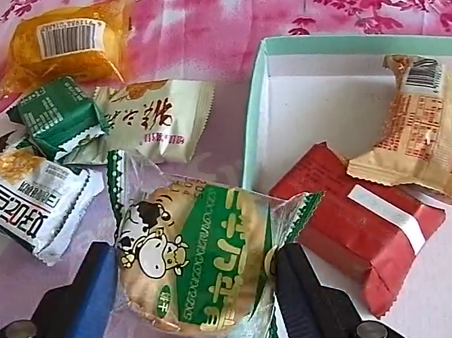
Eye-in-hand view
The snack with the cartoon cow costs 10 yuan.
Q: Width of the dark green pack at (55, 119) please.
A: 1.6 inches.
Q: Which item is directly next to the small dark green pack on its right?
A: A cream pack with red writing is right next to it.
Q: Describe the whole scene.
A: Several wrapped snacks in different colours lie on a pale purple and pink surface with a floral pattern. A pack with a cartoon cow sits between two dark gripper fingers at the front. On the right, a white box with a light green rim holds a red pack and a tan pack.
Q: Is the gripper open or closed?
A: The gripper is open, with its two fingers spread apart.
Q: Give an estimate of the distance between the dark green pack at (55, 119) and the beige wrapped cake at (428, 133).
A: 7.4 inches.
Q: what depth is the round green-and-white biscuit pack at (197, 261) at
A: 4.8 inches.
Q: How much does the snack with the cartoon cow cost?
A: 10 yuan
